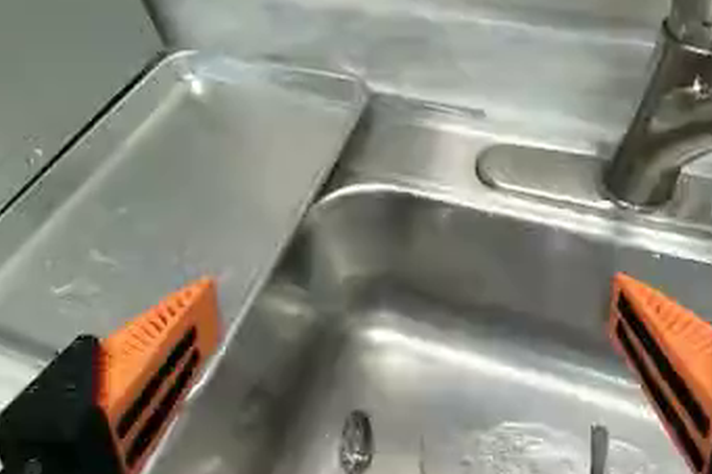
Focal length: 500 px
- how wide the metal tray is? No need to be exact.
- 33 centimeters
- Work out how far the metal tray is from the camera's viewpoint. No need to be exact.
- 45 centimeters
